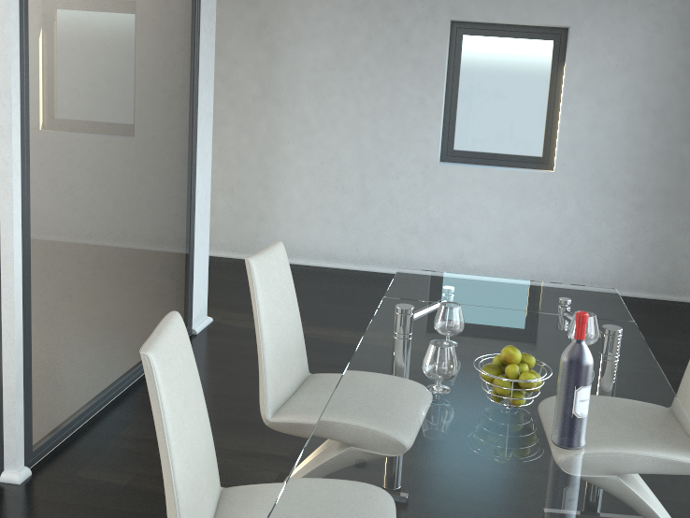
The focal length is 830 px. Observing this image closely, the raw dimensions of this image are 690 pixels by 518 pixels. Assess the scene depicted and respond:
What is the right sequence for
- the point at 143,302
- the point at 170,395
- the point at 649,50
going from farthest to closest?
the point at 649,50 → the point at 143,302 → the point at 170,395

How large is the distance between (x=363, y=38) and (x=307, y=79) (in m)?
0.54

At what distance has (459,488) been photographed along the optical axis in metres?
1.74

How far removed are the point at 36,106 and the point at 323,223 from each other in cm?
374

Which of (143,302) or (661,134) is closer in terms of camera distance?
(143,302)

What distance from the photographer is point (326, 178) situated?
6.57 meters

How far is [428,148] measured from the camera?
637 centimetres

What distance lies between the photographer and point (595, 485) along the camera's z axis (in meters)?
1.78

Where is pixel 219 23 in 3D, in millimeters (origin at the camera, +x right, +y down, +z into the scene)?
(-981, -1838, 6466)

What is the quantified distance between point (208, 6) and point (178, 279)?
1.52 m

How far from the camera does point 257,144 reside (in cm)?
662

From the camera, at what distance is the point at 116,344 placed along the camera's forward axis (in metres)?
3.93

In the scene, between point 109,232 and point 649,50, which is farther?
point 649,50

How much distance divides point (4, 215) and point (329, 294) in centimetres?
317

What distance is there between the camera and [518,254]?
253 inches

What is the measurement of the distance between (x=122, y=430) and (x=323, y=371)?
1161mm

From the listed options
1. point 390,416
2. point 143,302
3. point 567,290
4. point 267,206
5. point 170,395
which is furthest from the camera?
point 267,206

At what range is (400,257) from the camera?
6.60m

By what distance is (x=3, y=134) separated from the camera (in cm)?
291

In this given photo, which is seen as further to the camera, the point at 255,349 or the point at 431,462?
the point at 255,349

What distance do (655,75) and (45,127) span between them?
4515mm

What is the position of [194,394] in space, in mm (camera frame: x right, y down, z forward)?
(-357, 322, 2022)

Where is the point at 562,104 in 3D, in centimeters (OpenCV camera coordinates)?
(164, -117, 614)
